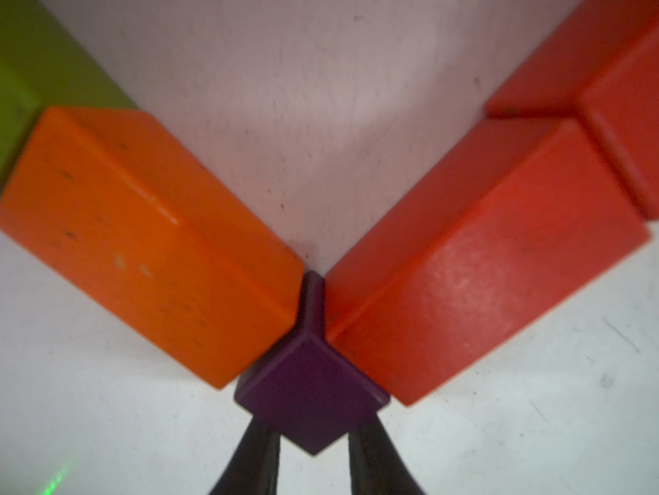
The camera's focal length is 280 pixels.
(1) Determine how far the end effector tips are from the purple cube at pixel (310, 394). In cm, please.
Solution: My estimate: 3.3 cm.
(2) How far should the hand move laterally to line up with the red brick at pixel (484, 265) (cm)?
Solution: Approximately 3.4 cm right.
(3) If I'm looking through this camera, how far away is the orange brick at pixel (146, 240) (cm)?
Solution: About 5.5 cm from the camera.
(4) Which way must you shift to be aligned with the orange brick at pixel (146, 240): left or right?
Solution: From what I can see, left.
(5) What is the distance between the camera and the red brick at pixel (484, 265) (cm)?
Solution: Looks like 5.5 cm.
